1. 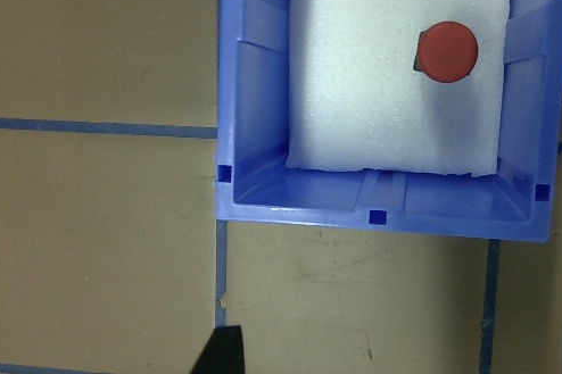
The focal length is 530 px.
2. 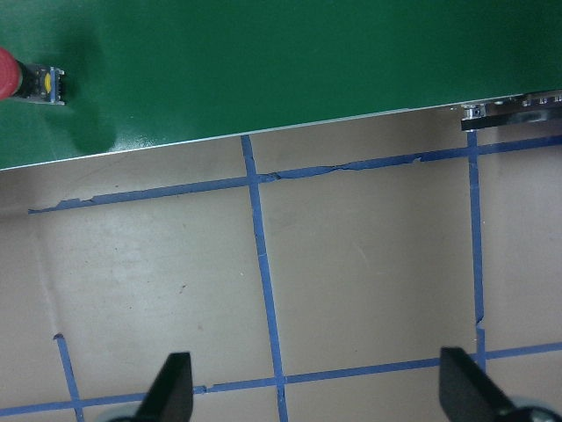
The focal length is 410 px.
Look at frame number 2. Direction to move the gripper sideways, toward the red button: left.
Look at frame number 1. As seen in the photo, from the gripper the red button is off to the right.
